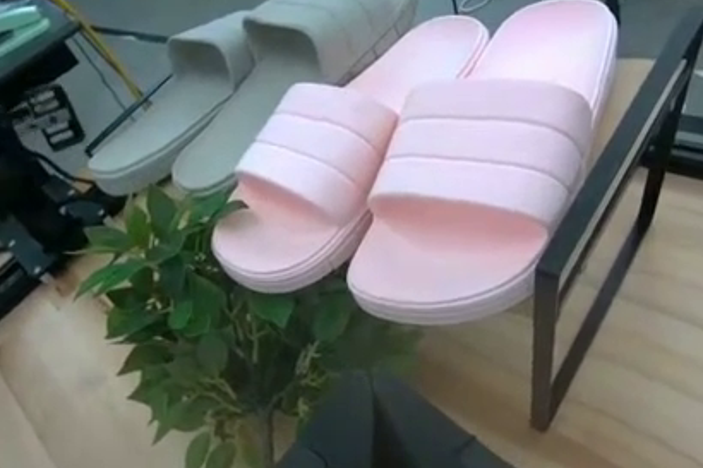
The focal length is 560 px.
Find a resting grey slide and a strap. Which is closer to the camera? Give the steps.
Resting grey slide: pixel (210, 50), depth: about 46.3 cm
Strap: pixel (312, 158), depth: about 31.8 cm
Depths: 31.8 < 46.3
Closer to the camera: strap
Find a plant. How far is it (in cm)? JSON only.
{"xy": [240, 352], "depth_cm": 35.5}
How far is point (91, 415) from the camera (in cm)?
54.0
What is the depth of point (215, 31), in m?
0.47
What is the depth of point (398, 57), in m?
0.39
